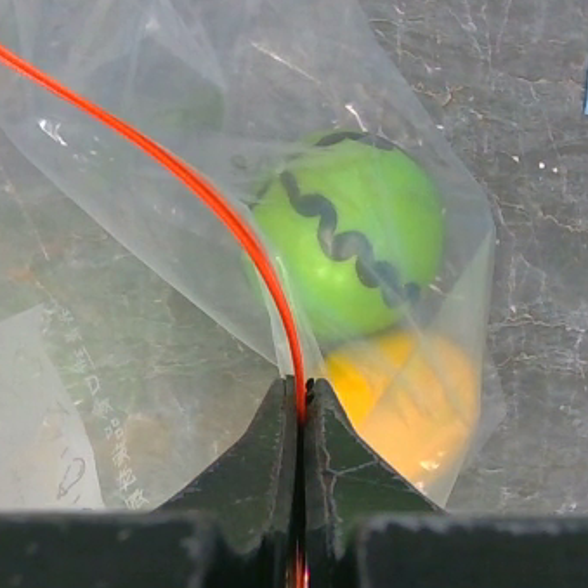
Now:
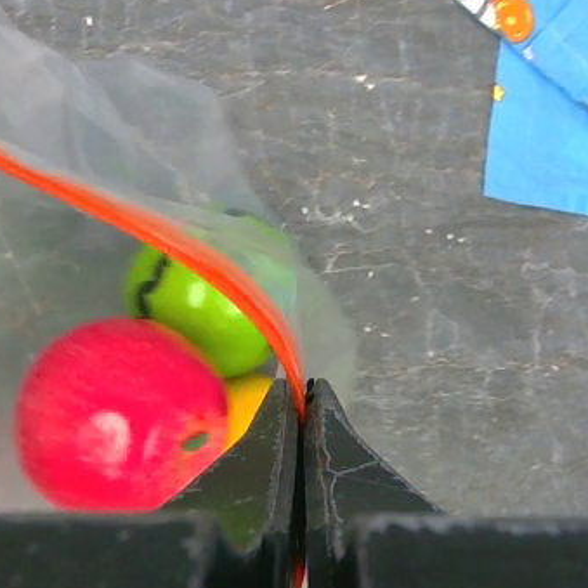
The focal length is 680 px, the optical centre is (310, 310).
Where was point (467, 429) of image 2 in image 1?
[552, 398]
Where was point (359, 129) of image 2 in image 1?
[434, 28]
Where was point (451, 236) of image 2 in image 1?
[543, 165]
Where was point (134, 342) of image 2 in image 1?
moved
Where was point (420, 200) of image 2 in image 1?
[507, 119]
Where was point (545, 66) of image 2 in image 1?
out of view
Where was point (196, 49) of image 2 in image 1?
out of view
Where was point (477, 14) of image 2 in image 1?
out of view
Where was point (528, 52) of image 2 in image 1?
out of view
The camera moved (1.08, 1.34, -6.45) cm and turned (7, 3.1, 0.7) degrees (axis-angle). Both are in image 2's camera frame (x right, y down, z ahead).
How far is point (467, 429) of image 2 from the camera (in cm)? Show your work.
In image 1: (552, 398)
Lens distortion: small
Corrected for the turn = (552, 398) rotated by (-7, -3.1, -0.7) degrees = (518, 479)
Parallax in x = 518 - 467 = 51 px
Pixels from centre = 518 - 310 = 208 px
Depth = (focal length × move right - pixels from centre × move ahead) / parallax = (680 × 1.08 - 208 × (-6.45)) / 51 = (734.4 - (-1341.6)) / 51 = 2076 / 51 = 40.7 cm
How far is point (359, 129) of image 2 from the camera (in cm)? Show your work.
In image 1: (434, 28)
Lens distortion: small
Corrected for the turn = (434, 28) rotated by (-7, -3.1, -0.7) degrees = (389, 122)
Parallax in x = 389 - 359 = 30 px
Pixels from centre = 389 - 310 = 79 px
Depth = (focal length × move right - pixels from centre × move ahead) / parallax = (680 × 1.08 - 79 × (-6.45)) / 30 = (734.4 - (-509.55)) / 30 = 1243.95 / 30 = 41.5 cm
